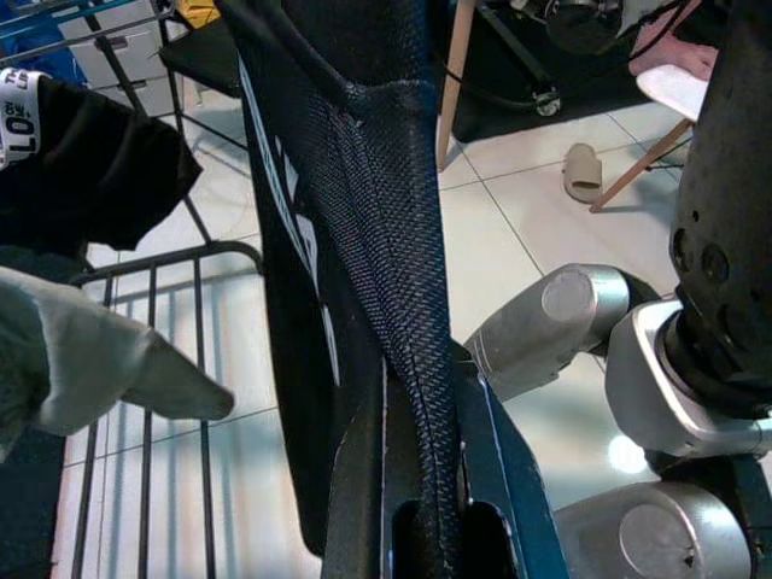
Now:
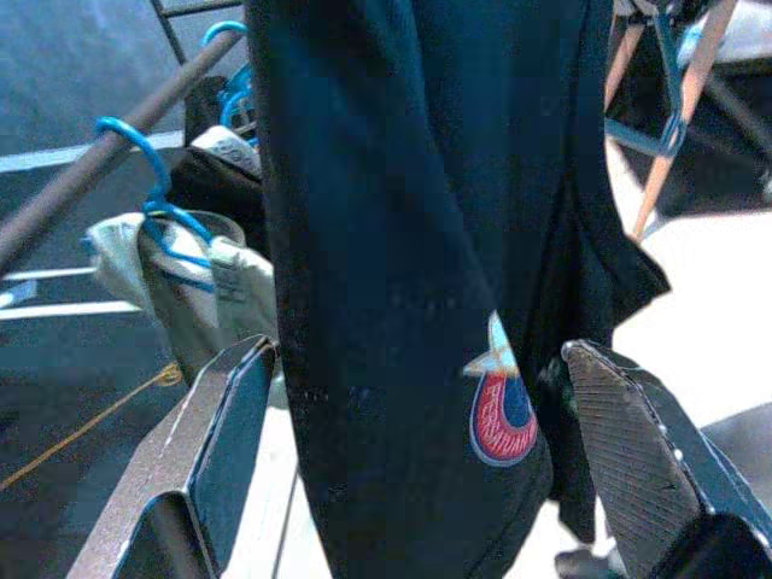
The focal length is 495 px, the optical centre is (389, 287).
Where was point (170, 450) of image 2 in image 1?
on the gripper
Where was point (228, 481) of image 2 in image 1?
on the gripper
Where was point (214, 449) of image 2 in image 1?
on the gripper
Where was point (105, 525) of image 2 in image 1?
on the gripper
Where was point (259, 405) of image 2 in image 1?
on the gripper
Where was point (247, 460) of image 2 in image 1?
on the gripper
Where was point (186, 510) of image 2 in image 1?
on the gripper
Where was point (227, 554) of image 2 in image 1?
on the gripper
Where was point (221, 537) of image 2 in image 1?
on the gripper
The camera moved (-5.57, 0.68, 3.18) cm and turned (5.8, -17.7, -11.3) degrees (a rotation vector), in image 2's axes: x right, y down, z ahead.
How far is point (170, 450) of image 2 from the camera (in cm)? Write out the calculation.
In image 1: it moves with the camera, so can't triangulate
Depth by eye: about 7.3 cm
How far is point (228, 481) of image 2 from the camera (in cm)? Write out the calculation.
In image 1: it moves with the camera, so can't triangulate
Depth by eye: about 7.9 cm
